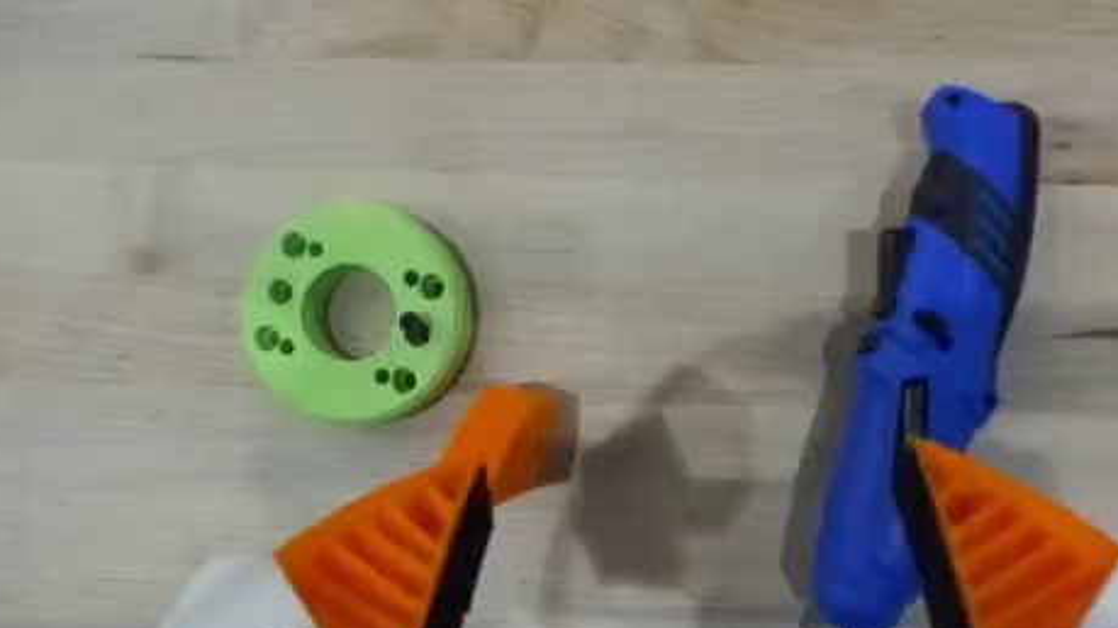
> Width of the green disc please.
9.1 centimetres
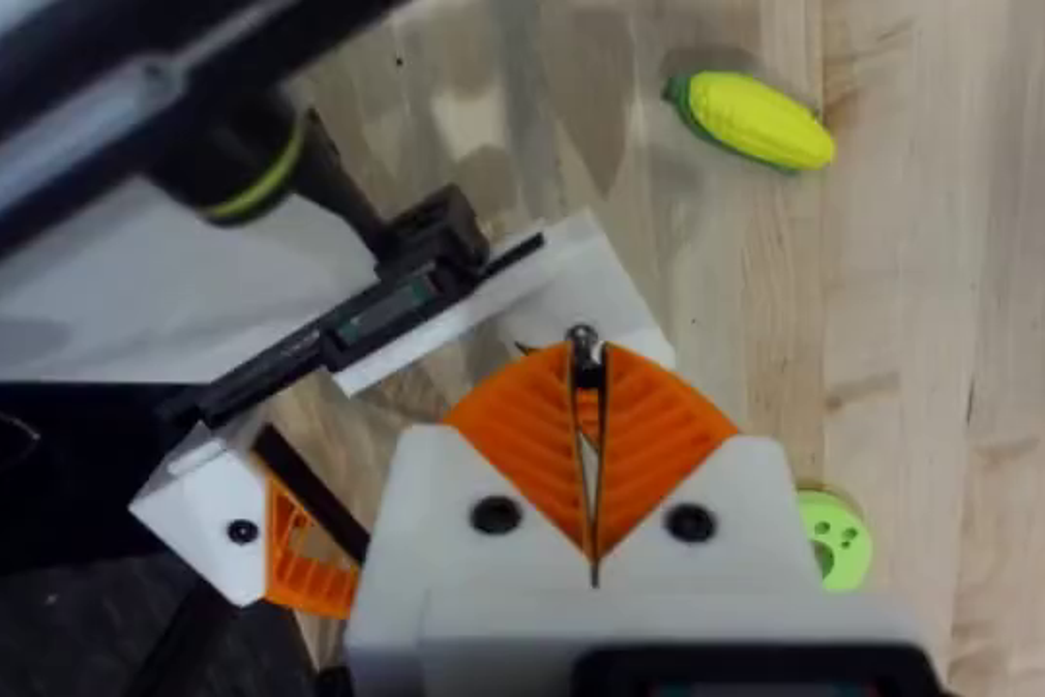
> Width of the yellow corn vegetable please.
3.3 centimetres
